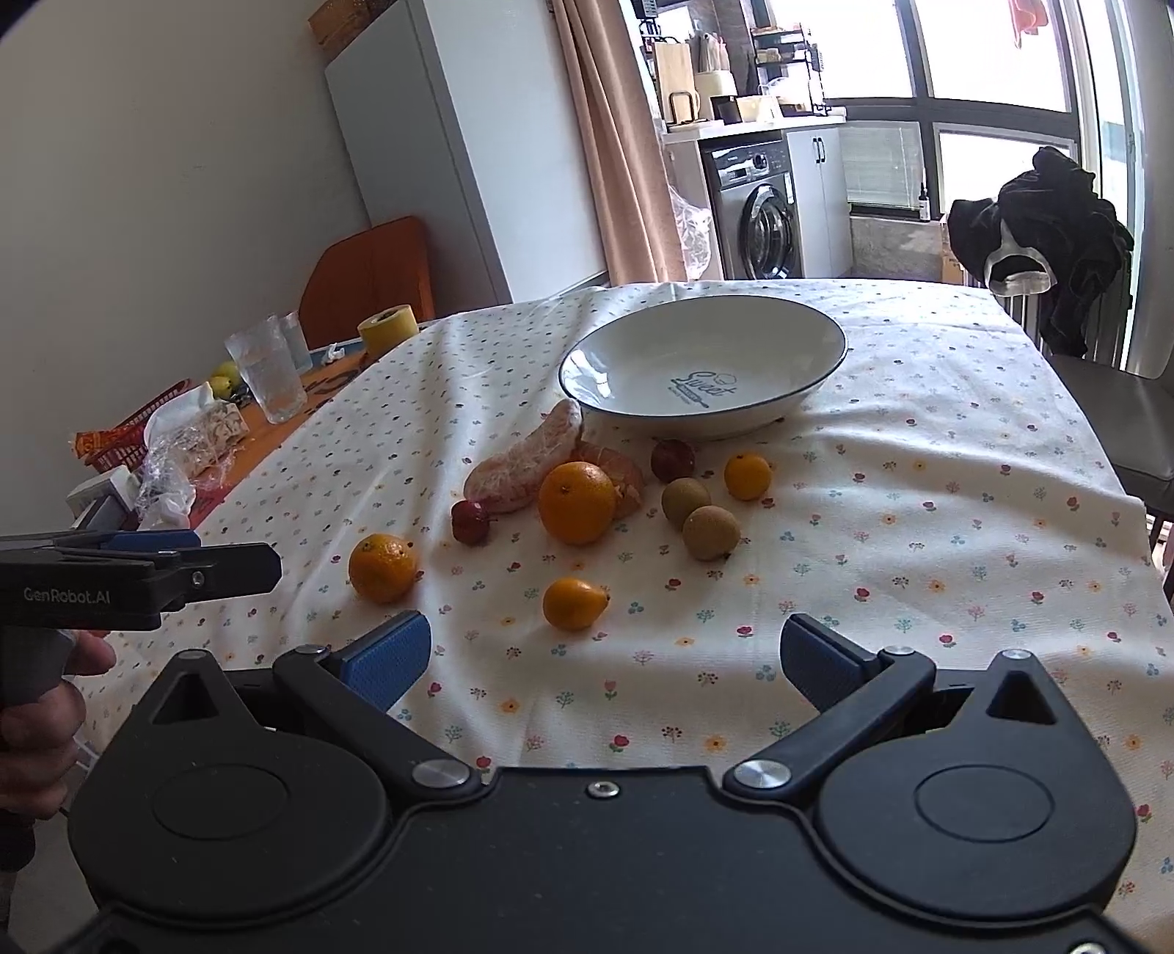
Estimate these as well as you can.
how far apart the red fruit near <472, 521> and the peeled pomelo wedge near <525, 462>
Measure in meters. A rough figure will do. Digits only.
0.05
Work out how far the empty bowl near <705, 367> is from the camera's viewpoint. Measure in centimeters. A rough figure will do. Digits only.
42
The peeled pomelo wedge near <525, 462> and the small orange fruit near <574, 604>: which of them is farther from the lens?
peeled pomelo wedge
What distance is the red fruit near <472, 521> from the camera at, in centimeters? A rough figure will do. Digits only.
31
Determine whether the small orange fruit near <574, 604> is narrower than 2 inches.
yes
